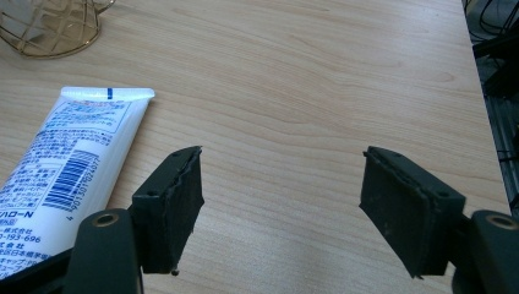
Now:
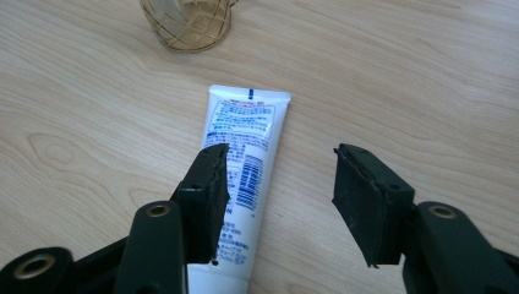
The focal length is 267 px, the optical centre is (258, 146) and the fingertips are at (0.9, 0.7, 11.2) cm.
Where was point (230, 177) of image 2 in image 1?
[45, 175]
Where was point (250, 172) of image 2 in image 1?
[75, 168]
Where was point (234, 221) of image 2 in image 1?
[33, 225]
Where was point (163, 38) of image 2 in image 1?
[9, 42]
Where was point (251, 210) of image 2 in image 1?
[68, 211]
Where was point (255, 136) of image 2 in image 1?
[93, 130]
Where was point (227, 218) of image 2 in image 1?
[21, 223]
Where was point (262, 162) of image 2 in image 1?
[98, 157]
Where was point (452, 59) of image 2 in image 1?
[322, 51]
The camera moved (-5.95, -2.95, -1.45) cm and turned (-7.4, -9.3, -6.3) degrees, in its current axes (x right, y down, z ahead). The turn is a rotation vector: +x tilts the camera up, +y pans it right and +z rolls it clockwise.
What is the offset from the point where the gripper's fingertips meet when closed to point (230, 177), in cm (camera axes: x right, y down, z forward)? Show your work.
In image 1: (45, 175)
Lens distortion: small
With the camera's turn undone = (45, 175) rotated by (7.4, 9.3, 6.3) degrees = (108, 120)
Parallax in x = 108 - 230 = -122 px
Pixels from centre = 108 - 258 = -150 px
Depth = (focal length * move right - pixels from centre * move ahead) / parallax = (267 * (-5.95) - (-150) * (-1.45)) / (-122) = (-1588.65 - 217.5) / (-122) = -1806.15 / (-122) = 14.8 cm
Right of the camera = (x - centre x) * depth / focal length = (230 - 258) * 14.8 / 267 = -1.6 cm
Down from the camera = (y - centre y) * depth / focal length = (177 - 146) * 14.8 / 267 = 1.7 cm
From the fingertips = (right, down, depth) - fingertips = (-1.6, 1.7, 14.8) - (0.9, 0.7, 11.2) = (-2.5, 1.0, 3.6) cm
Would closing now pinch that exact spot? no
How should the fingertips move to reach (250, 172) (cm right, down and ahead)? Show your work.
In image 1: (75, 168)
Lens distortion: small
With the camera's turn undone = (75, 168) rotated by (7.4, 9.3, 6.3) degrees = (133, 117)
Parallax in x = 133 - 250 = -117 px
Pixels from centre = 133 - 258 = -125 px
Depth = (focal length * move right - pixels from centre * move ahead) / parallax = (267 * (-5.95) - (-125) * (-1.45)) / (-117) = (-1588.65 - 181.25) / (-117) = -1769.9 / (-117) = 15.1 cm
Right of the camera = (x - centre x) * depth / focal length = (250 - 258) * 15.1 / 267 = -0.5 cm
Down from the camera = (y - centre y) * depth / focal length = (172 - 146) * 15.1 / 267 = 1.5 cm
From the fingertips = (right, down, depth) - fingertips = (-0.5, 1.5, 15.1) - (0.9, 0.7, 11.2) = (-1.4, 0.8, 3.9) cm
Would closing now pinch that exact spot? no
